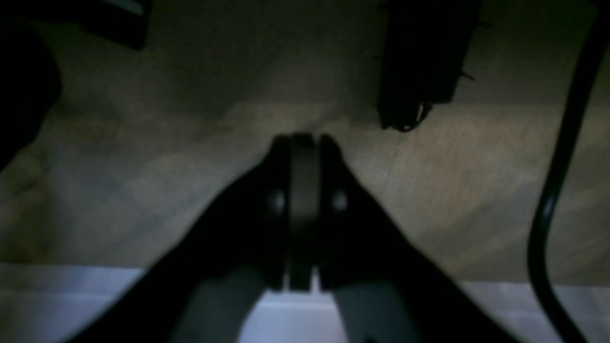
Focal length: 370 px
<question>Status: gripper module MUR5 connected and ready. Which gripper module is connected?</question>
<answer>MUR5</answer>
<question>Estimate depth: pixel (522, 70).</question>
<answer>0.656 m.</answer>
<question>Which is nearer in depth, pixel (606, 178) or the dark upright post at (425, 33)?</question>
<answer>The dark upright post at (425, 33).</answer>
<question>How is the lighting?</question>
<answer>Very dim</answer>
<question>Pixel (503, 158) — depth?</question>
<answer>0.788 m.</answer>
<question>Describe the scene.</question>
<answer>A dim view shows a dull brownish-grey surface with a pale strip along the bottom. A blurry dark shape, probably part of the gripper, rises from the bottom centre, and a dark upright object stands at the top right of centre. A black cable curves down the right side, and more dark shapes sit at the left edge.</answer>
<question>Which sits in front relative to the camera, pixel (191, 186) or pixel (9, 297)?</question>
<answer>Pixel (191, 186).</answer>
